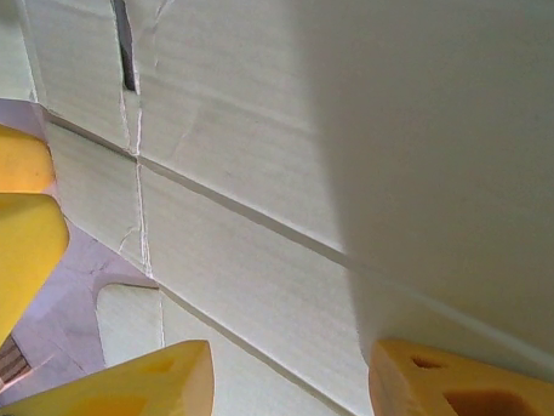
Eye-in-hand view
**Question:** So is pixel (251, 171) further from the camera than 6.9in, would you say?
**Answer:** No.

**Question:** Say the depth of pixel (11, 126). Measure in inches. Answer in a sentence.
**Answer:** In this image, the depth of pixel (11, 126) is roughly 6.3in.

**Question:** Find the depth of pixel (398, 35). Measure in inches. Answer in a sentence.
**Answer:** From the lens, pixel (398, 35) is about 2.6in away.

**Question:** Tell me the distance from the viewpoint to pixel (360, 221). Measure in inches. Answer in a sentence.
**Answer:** Pixel (360, 221) appears at a camera distance of 3.3in.

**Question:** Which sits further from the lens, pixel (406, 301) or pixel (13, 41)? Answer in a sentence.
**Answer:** Between pixel (406, 301) and pixel (13, 41), the one that lies farther from the camera is pixel (13, 41).

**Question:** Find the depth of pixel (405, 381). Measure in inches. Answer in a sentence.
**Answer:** In this image, the depth of pixel (405, 381) is roughly 2.9in.

